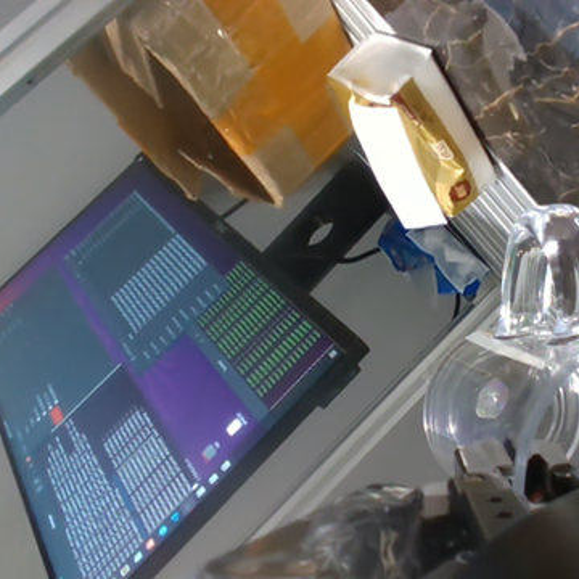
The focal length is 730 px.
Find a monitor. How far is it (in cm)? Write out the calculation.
Location: (160, 356)
Endpoints: (20, 486), (257, 251)
Size in pixels = √((257 − 20)² + (486 − 251)²) = 334 px
Actual size ≈ 31.9 cm
Distance from the camera = focal length × actual size / size in pixels = 730 × 31.9 / 334 = 69.7 cm
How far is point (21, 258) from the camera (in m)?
0.952
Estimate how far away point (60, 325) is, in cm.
82.8
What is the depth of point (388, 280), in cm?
88.8
